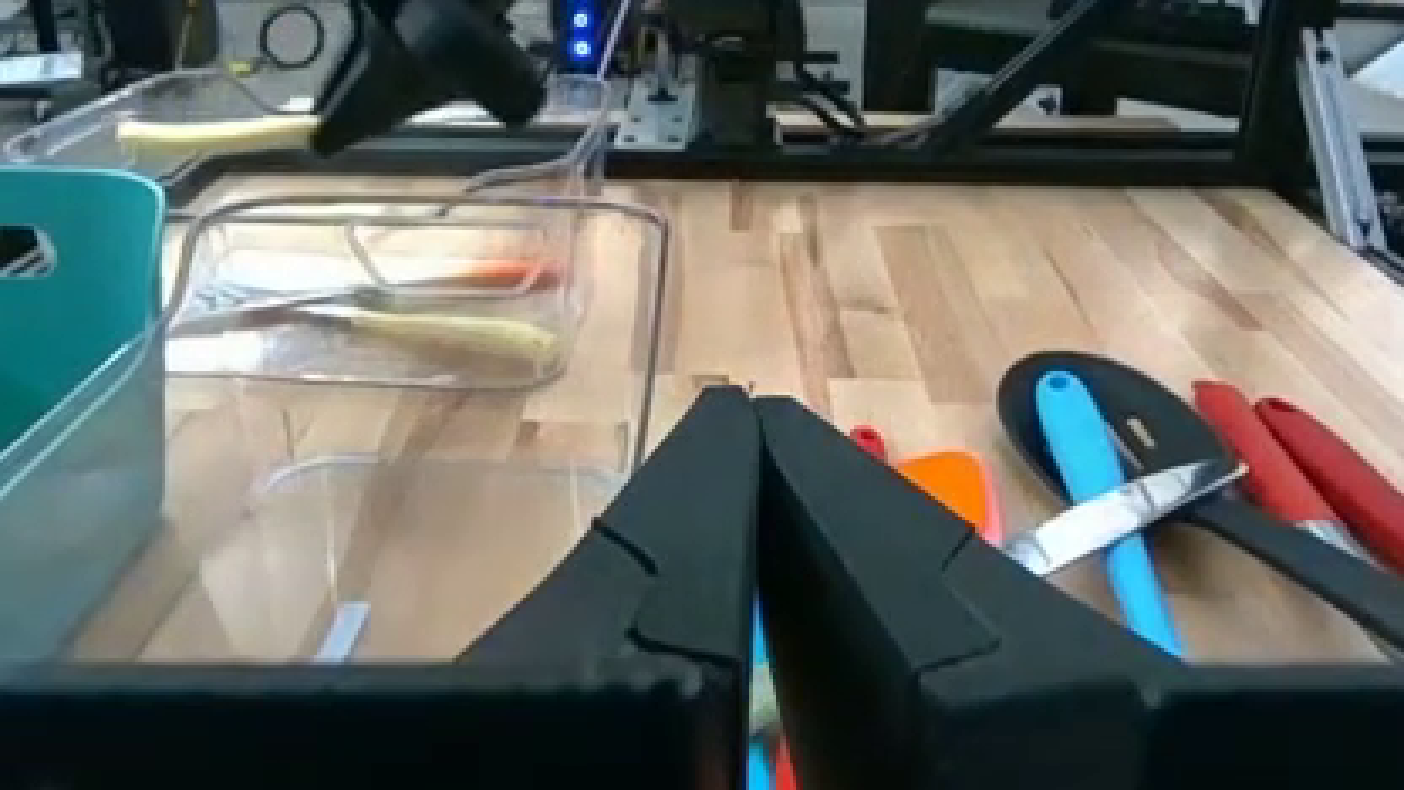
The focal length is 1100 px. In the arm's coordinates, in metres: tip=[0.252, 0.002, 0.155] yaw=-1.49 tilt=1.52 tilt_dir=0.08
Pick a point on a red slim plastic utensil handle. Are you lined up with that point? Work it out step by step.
Red slim plastic utensil handle: at (1274, 484)
Where the gripper would land if it went straight down: below the image
Error right in the image ≈ 0.213 m
Error up in the image ≈ 0.239 m
Image right, in the arm's axes = (cos(yaw), sin(yaw)) = (cos(-1.49), sin(-1.49)) = (0.081, -0.997)
Image up, in the arm's axes = (-sin(yaw), cos(yaw)) = (0.997, 0.081)
Move = error right × image right + error up × image up = 0.213 × (0.081, -0.997) + 0.239 × (0.997, 0.081) = (0.256, -0.193) m
Goal = tip + move = (0.252, 0.002) + (0.256, -0.193) = (0.508, -0.191) m
Distance to move = √(0.256² + (-0.193)²) = 0.321 m
Lined up (within 0.02 m)? 0.321 ≥ 0.02, so no
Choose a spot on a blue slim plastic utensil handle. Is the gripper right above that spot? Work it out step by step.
Blue slim plastic utensil handle: at (1071, 420)
Where the gripper would land if it went straight down: below the image
Error right in the image ≈ 0.150 m
Error up in the image ≈ 0.274 m
Image right, in the arm's axes = (cos(yaw), sin(yaw)) = (cos(-1.49), sin(-1.49)) = (0.081, -0.997)
Image up, in the arm's axes = (-sin(yaw), cos(yaw)) = (0.997, 0.081)
Move = error right × image right + error up × image up = 0.150 × (0.081, -0.997) + 0.274 × (0.997, 0.081) = (0.285, -0.127) m
Goal = tip + move = (0.252, 0.002) + (0.285, -0.127) = (0.537, -0.125) m
Distance to move = √(0.285² + (-0.127)²) = 0.312 m
Lined up (within 0.02 m)? 0.312 ≥ 0.02, so no
